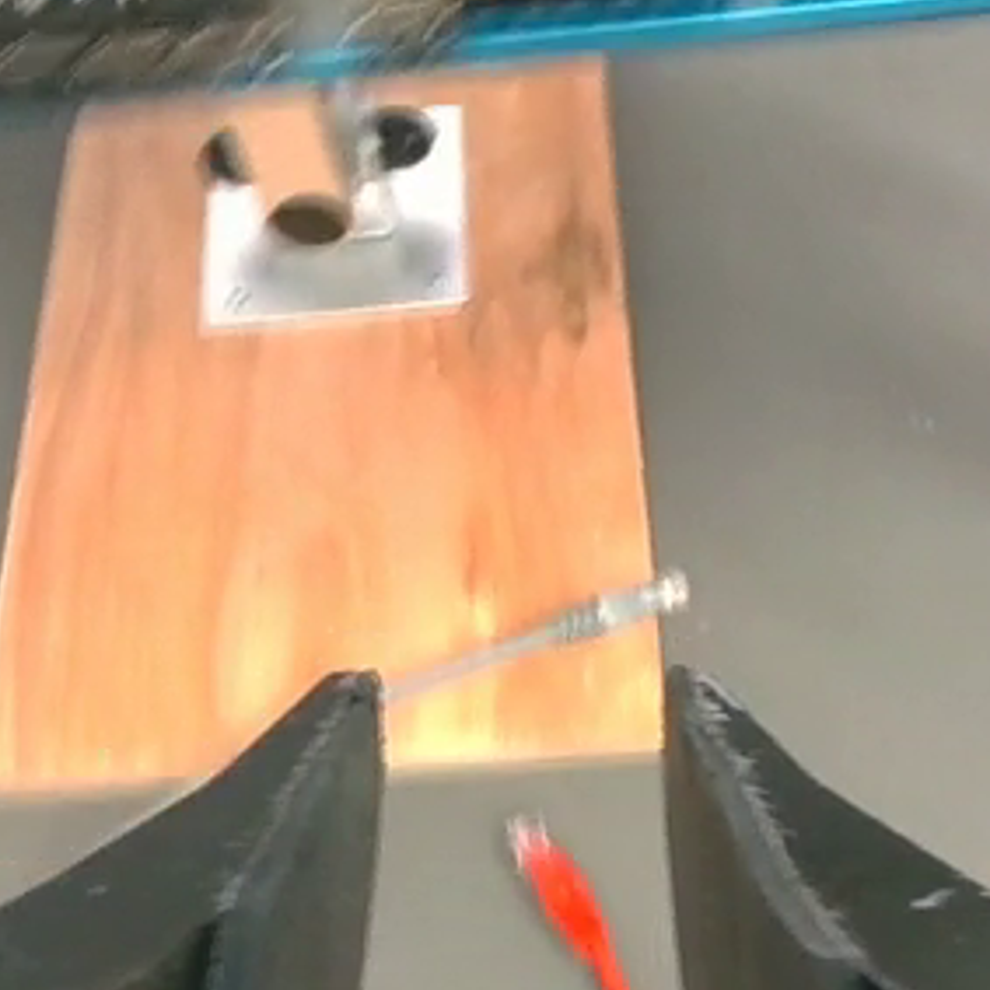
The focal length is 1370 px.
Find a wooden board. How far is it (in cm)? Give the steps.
Pixel: (267, 508)
Opposite edges: (19, 459), (635, 397)
Apparent size = √((635 − 19)² + (459 − 397)²) = 619 px
Real size ≈ 22.2 cm
Depth = focal length × real size / apparent size = 1370 × 22.2 / 619 = 49.1 cm
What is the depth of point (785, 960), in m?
0.078
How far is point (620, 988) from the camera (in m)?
0.394
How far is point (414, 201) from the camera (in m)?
0.528
